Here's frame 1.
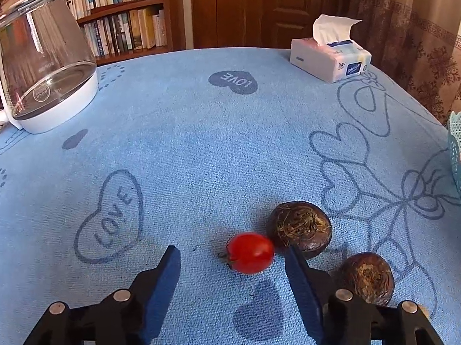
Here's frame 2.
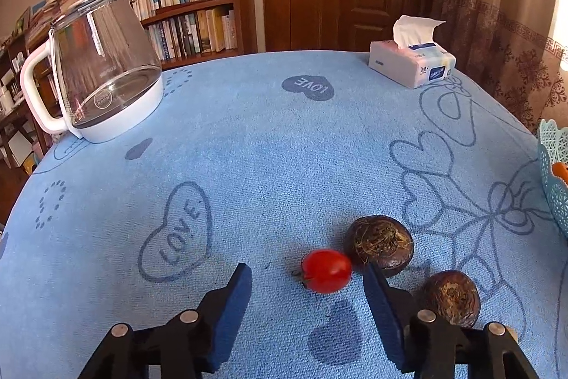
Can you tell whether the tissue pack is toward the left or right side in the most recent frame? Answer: right
